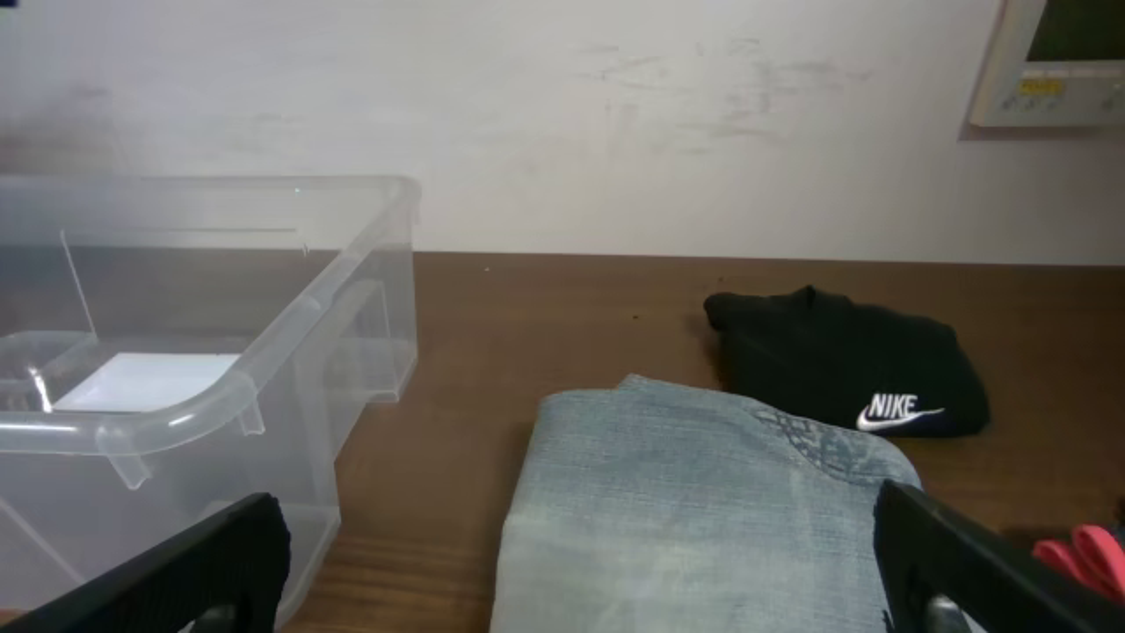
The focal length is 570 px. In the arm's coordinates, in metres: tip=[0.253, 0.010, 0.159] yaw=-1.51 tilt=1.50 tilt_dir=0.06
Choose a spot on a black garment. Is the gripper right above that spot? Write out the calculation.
Black garment: at (862, 368)
Going straight down, the gripper lands: below the picture
Error right in the picture ≈ 0.202 m
Error up in the picture ≈ 0.252 m
Picture right, in the arm's axes = (cos(yaw), sin(yaw)) = (cos(-1.51), sin(-1.51)) = (0.061, -0.998)
Picture up, in the arm's axes = (-sin(yaw), cos(yaw)) = (0.998, 0.061)
Move = error right × picture right + error up × picture up = 0.202 × (0.061, -0.998) + 0.252 × (0.998, 0.061) = (0.264, -0.186) m
Goal = tip + move = (0.253, 0.010) + (0.264, -0.186) = (0.517, -0.176) m
Distance to move = √(0.264² + (-0.186)²) = 0.323 m
Lined up (within 0.02 m)? 0.323 ≥ 0.02, so no
